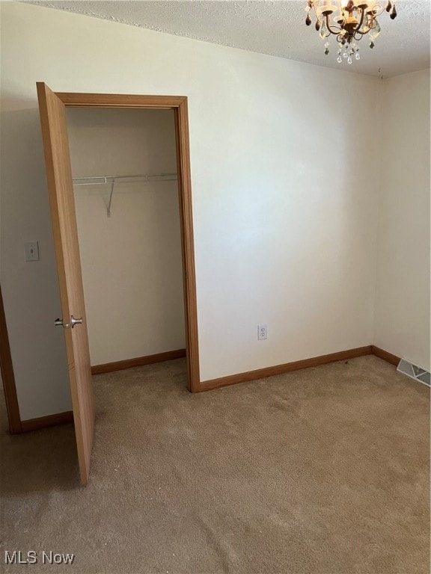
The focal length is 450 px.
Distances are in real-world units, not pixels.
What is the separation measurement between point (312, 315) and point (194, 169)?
1.54 metres

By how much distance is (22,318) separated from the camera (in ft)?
9.03

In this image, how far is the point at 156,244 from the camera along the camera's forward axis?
12.3 feet

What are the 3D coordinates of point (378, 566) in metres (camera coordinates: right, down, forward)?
(0.68, 1.16, 1.85)

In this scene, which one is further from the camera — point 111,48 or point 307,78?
point 307,78

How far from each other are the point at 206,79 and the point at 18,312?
1.91 metres

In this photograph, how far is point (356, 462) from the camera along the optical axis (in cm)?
250

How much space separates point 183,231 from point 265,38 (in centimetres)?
129

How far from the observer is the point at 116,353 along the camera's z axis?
3781 mm

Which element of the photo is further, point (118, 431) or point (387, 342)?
point (387, 342)

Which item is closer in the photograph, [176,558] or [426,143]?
[176,558]

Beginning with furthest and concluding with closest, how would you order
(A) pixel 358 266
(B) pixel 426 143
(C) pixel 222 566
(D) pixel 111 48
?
(A) pixel 358 266 → (B) pixel 426 143 → (D) pixel 111 48 → (C) pixel 222 566

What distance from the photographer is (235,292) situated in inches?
131

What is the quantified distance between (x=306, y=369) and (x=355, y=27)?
2660mm

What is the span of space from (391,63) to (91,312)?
2863mm

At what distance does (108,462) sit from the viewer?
8.38ft

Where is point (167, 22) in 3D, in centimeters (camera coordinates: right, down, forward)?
(-27, -150, 253)

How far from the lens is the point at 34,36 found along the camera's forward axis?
2445 mm

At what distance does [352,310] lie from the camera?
382cm

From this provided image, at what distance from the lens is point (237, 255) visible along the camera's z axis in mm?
3277

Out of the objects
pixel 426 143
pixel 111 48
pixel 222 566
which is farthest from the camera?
pixel 426 143

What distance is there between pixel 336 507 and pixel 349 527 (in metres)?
0.12

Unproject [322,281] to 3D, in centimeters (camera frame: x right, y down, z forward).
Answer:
(87, -5, 363)
